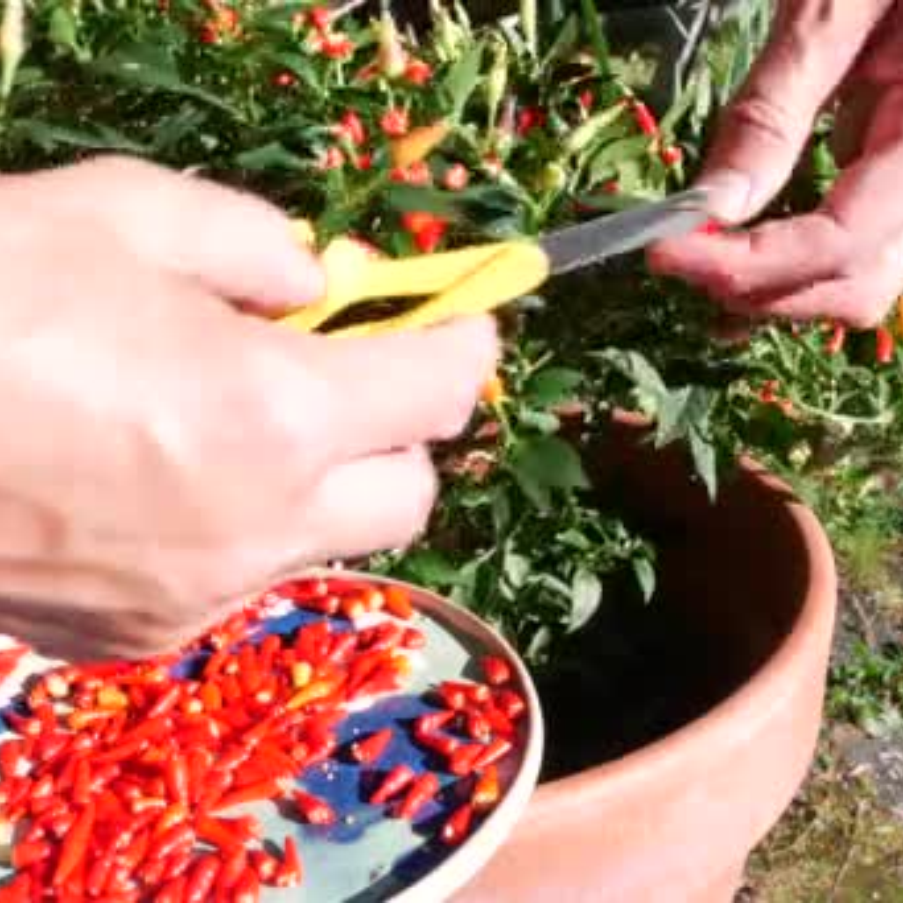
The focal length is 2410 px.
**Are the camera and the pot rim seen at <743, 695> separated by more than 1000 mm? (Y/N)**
N

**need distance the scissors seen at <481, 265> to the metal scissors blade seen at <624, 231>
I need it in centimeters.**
approximately 7 cm

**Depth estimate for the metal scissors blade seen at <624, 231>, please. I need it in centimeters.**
approximately 68 cm

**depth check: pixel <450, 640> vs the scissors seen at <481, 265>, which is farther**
pixel <450, 640>

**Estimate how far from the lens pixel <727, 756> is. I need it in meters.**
approximately 0.77 m

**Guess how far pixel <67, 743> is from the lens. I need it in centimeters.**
approximately 72 cm

